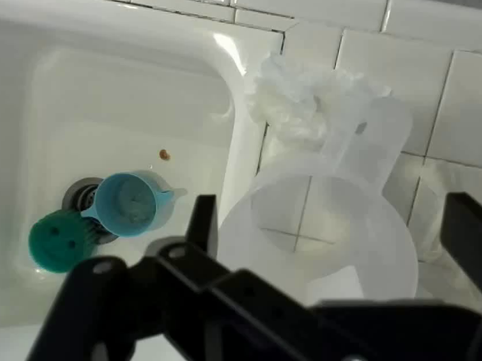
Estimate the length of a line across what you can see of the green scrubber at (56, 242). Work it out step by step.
Physical size ≈ 11.0 cm
Edges: (33, 259), (88, 221)
Apparent size = √((88 − 33)² + (259 − 221)²) = 67 px
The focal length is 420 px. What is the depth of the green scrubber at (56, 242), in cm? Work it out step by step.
Depth = focal length × physical size / apparent size = 420 × 11.0 / 67 = 69.0 cm
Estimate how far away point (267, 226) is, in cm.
46.4
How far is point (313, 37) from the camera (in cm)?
42.8
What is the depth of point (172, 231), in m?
0.661
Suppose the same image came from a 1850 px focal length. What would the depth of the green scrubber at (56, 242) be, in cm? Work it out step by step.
Depth = focal length × physical size / apparent size = 1850 × 11.0 / 67 = 303.7 cm
